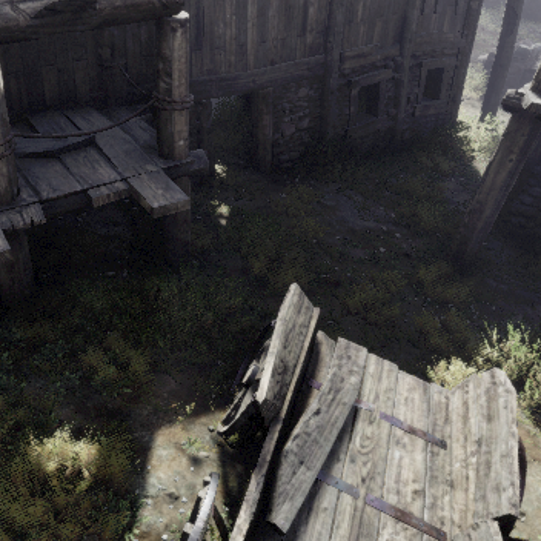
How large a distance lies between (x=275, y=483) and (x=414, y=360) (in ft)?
11.6

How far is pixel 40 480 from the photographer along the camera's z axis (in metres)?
4.01

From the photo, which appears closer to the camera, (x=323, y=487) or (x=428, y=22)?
(x=323, y=487)

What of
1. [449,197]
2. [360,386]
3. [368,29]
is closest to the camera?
[360,386]

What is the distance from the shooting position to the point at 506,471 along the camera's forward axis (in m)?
3.89

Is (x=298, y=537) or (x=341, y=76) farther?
(x=341, y=76)

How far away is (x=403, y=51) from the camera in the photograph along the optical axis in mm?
11437

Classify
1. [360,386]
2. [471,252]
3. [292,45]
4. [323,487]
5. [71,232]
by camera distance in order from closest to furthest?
[323,487], [360,386], [71,232], [471,252], [292,45]

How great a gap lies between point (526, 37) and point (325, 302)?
77.8 ft

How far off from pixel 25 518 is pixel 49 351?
194cm

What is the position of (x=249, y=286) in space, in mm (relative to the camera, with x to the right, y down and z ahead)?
(-349, 209, 7403)

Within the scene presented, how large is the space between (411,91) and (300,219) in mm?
5540

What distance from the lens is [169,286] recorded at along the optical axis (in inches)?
259

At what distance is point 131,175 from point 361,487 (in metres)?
4.16

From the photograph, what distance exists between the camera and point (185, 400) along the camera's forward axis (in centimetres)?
520

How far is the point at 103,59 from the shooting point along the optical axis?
711cm

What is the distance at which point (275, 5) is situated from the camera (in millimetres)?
8691

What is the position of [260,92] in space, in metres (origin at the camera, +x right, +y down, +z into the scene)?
(-0.23, -3.53, 9.46)

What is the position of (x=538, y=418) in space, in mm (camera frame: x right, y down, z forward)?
(3028, 1659, 6321)

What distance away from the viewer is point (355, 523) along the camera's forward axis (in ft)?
12.7

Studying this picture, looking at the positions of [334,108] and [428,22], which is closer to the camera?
[334,108]

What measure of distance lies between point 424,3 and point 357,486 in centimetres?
1075

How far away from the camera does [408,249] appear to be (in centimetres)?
929
